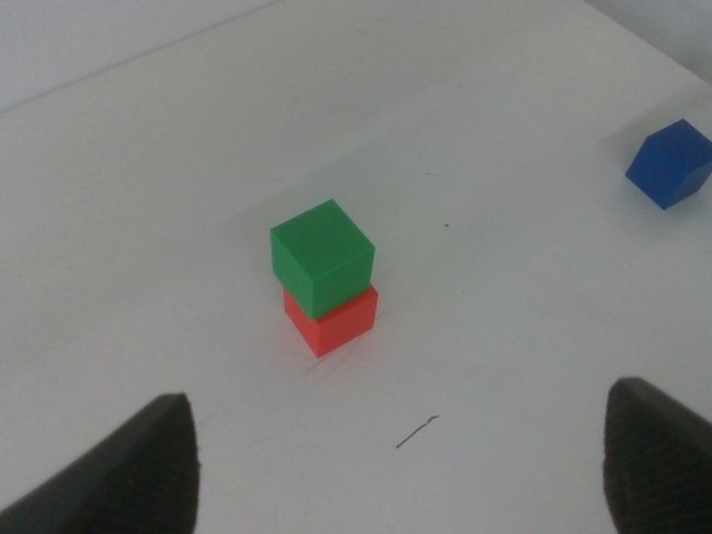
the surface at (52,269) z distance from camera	55 centimeters
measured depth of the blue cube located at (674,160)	59 centimeters
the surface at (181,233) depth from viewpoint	58 centimeters
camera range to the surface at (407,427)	48 centimeters
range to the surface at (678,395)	51 centimeters
